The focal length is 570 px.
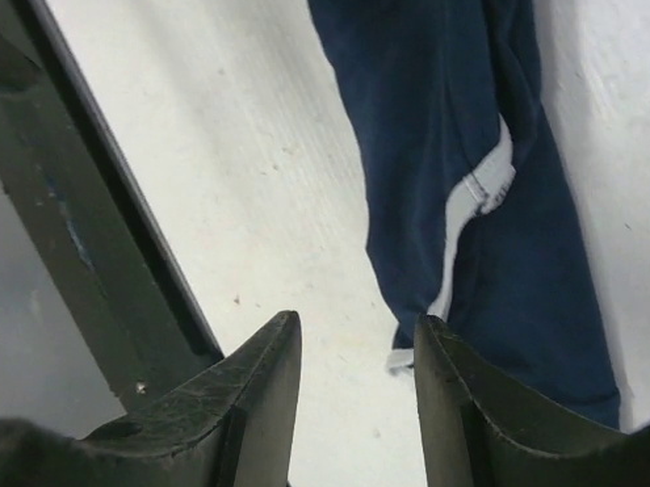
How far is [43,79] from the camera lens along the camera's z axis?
0.38 metres

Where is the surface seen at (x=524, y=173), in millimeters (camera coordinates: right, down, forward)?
(66, -23, 185)

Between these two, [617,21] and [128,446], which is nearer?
[128,446]

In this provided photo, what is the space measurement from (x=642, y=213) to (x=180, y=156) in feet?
0.75

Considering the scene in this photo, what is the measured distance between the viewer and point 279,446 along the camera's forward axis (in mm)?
110

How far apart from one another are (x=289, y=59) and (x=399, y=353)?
13.7cm

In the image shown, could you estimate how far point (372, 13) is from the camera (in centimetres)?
19.4

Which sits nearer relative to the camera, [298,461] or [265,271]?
[265,271]

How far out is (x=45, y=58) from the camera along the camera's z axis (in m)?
0.37

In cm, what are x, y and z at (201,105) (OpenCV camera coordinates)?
(-6.1, -6.8, 29.1)

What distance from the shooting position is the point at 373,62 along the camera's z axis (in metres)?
0.20

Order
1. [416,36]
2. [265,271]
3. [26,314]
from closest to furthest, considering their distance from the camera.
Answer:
[416,36], [265,271], [26,314]

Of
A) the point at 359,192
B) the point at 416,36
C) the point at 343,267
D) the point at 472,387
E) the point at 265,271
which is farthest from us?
the point at 265,271

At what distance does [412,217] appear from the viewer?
0.656ft

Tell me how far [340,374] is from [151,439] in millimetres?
227

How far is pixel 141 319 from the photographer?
1.315 feet

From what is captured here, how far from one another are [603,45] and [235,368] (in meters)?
0.14

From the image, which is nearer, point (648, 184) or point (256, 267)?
point (648, 184)

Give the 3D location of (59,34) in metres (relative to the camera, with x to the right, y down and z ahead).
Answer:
(-0.156, -0.123, 0.350)

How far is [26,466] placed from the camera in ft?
0.12

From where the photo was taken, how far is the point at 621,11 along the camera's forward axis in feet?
0.53

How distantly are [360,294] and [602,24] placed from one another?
148 mm

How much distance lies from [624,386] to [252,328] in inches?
7.71
